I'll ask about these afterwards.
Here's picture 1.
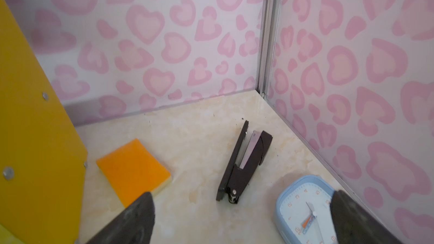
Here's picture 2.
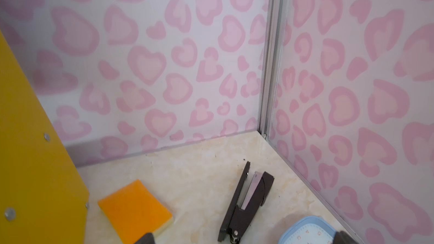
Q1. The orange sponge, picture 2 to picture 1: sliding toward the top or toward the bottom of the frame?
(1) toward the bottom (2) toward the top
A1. 2

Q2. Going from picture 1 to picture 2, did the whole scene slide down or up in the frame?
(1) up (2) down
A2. 2

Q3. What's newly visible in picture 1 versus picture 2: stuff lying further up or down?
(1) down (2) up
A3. 1

